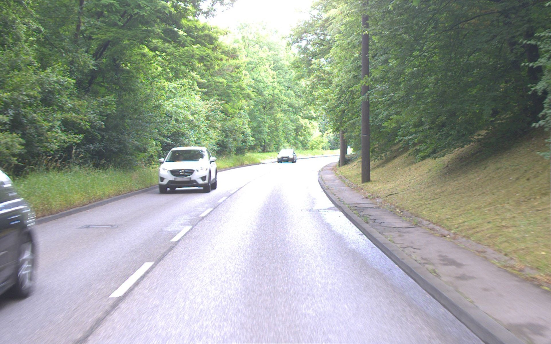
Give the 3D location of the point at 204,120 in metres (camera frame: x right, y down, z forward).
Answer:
(-4.00, -2.77, 56.72)

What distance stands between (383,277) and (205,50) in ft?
86.1

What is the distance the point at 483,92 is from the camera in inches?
1217

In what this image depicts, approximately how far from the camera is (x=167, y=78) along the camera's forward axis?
52.7 meters

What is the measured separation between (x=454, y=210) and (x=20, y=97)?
41.5ft

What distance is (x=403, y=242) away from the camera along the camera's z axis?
1489cm

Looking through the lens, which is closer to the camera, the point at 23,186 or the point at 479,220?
the point at 23,186

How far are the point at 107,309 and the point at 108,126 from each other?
25.3 metres

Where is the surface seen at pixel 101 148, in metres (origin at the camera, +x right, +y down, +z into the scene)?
(-6.14, -0.70, 35.06)

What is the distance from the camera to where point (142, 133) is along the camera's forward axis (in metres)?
39.6

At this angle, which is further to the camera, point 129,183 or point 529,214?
point 129,183

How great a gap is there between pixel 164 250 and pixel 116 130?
24487mm

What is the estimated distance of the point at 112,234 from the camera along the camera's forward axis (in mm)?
18066

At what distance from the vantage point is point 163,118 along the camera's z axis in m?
45.4

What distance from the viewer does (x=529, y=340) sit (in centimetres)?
750

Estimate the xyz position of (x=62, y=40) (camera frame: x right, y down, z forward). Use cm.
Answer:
(-705, -425, 3289)

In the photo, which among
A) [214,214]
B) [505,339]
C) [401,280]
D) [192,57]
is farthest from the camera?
[192,57]

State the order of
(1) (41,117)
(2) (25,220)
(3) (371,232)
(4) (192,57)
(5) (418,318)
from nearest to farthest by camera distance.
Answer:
(5) (418,318), (2) (25,220), (3) (371,232), (1) (41,117), (4) (192,57)

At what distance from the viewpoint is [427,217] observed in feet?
63.8

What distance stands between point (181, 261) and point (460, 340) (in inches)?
247

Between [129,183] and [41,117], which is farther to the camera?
[129,183]

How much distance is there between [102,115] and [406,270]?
65.8 ft

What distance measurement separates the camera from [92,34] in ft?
133
